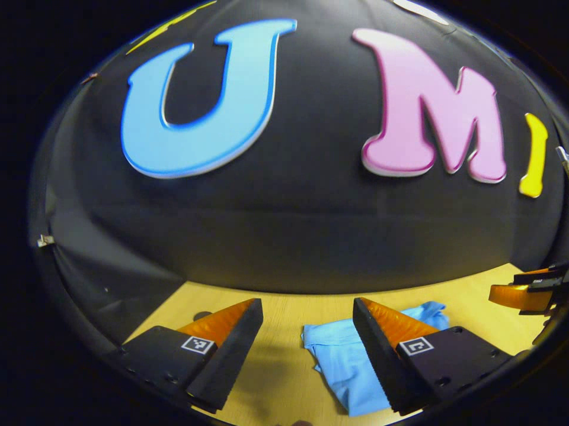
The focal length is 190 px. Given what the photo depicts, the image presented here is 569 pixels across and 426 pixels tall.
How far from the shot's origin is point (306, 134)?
21.1 cm

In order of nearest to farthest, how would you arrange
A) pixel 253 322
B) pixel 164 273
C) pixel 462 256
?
pixel 253 322, pixel 462 256, pixel 164 273

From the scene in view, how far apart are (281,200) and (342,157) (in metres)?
0.103

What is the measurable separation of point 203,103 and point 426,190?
1.153 ft

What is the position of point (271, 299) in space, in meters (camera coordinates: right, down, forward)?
(-0.036, 0.228, 0.398)

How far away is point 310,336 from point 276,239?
0.707ft

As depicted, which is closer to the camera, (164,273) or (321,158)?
(321,158)

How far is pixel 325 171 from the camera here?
22.9 cm

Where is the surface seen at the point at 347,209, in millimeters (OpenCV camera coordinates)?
(87, -5, 249)

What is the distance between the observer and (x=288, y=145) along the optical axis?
22.0 centimetres

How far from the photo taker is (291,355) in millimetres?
230

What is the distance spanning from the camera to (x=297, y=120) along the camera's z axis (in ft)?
0.672

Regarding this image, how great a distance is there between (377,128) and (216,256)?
34.9cm

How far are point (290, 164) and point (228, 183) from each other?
0.293 ft

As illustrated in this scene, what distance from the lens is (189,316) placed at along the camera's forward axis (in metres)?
0.320

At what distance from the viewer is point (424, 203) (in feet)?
0.750

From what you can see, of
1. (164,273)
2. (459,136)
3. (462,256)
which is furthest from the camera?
(164,273)

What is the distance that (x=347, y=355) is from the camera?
21.7 cm

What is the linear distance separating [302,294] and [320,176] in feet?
1.067

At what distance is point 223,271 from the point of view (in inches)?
13.75

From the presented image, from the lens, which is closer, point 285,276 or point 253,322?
point 253,322

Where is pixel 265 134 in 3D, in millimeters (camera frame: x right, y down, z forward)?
(-26, -110, 215)

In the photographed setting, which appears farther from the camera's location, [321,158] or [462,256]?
[462,256]
